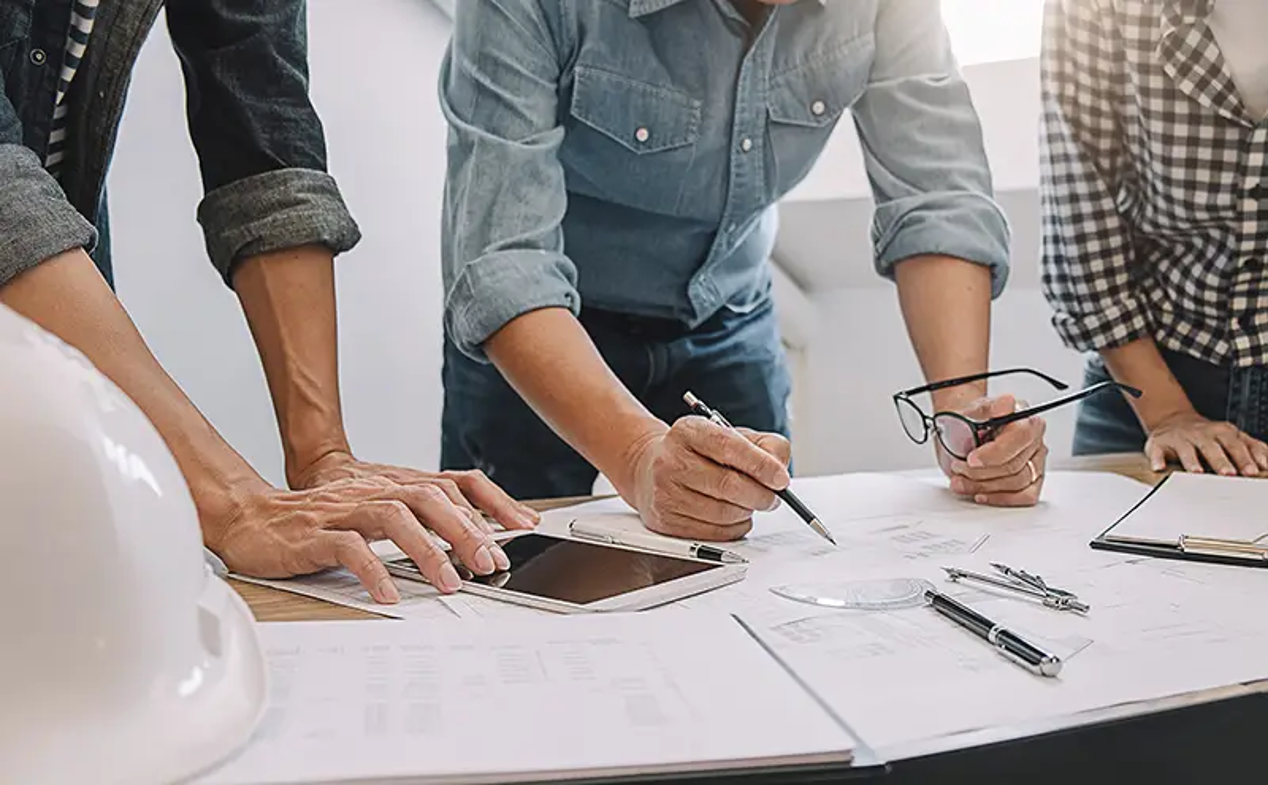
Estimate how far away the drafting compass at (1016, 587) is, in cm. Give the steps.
Opposite edges: (943, 567), (1090, 607)
Real span across the view ≈ 8.5 cm
Apparent span = √((1090 - 943)² + (607 - 567)²) = 152 px
Focal length ≈ 1230 px
Distance from the camera = focal length · real span / apparent span = 1230 · 8.5 / 152 = 68.8 cm
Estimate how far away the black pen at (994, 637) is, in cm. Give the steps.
Opposite edges: (923, 596), (1059, 672)
Real span across the view ≈ 7.3 cm
Apparent span = √((1059 - 923)² + (672 - 596)²) = 156 px
Distance from the camera = focal length · real span / apparent span = 1230 · 7.3 / 156 = 57.6 cm
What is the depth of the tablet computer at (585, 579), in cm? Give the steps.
Opposite edges: (498, 543), (744, 577)
Real span across the view ≈ 14.5 cm
Apparent span = √((744 - 498)² + (577 - 543)²) = 248 px
Distance from the camera = focal length · real span / apparent span = 1230 · 14.5 / 248 = 71.9 cm
